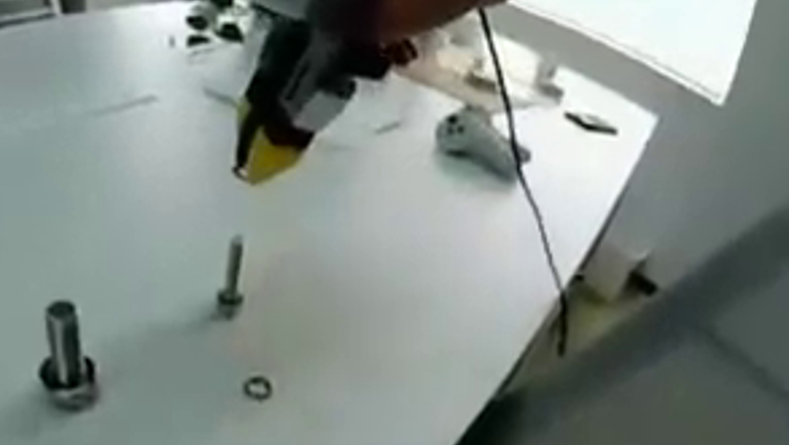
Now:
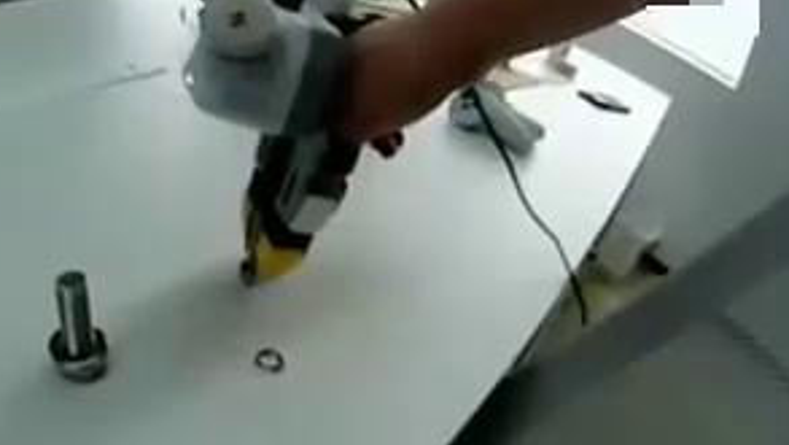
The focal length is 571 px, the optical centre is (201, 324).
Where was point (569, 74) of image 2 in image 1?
[555, 95]
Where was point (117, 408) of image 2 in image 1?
[107, 435]
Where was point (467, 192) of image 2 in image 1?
[453, 221]
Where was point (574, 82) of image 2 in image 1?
[561, 103]
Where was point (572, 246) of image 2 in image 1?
[563, 262]
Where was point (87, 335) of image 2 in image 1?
[77, 364]
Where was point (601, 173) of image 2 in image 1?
[590, 191]
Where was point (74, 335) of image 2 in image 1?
[64, 364]
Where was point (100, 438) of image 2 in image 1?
out of view
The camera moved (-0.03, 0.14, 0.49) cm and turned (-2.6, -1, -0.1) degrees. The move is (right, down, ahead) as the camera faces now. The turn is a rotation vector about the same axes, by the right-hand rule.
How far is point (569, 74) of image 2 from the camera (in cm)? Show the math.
Same point in image 1: (555, 95)
Lens distortion: too large to triangulate
Depth ≈ 108.9 cm
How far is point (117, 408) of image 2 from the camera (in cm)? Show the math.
Same point in image 1: (107, 435)
Lens distortion: small
Without the rotation = (107, 435) rotated by (2.6, 1, 0.1) degrees = (118, 408)
Shift in x = 118 - 117 = 1 px, too small to triangulate
Depth ≈ 33.4 cm
